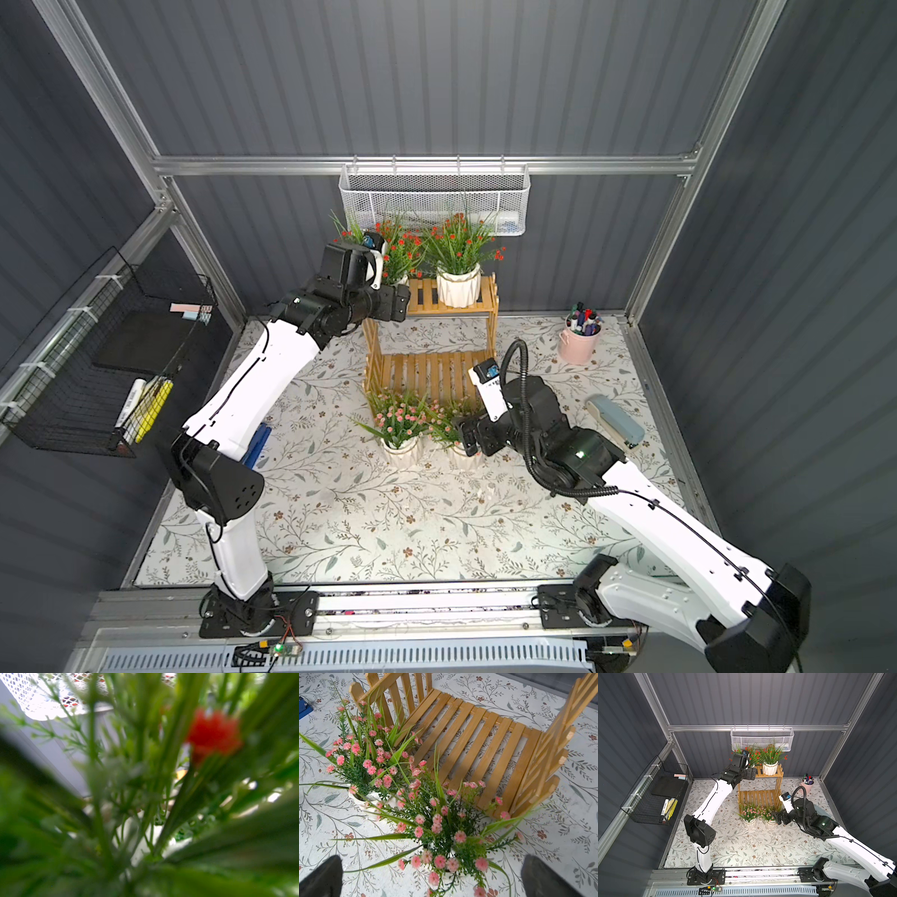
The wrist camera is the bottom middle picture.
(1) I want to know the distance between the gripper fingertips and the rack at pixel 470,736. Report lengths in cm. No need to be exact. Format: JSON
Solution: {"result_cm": 34}
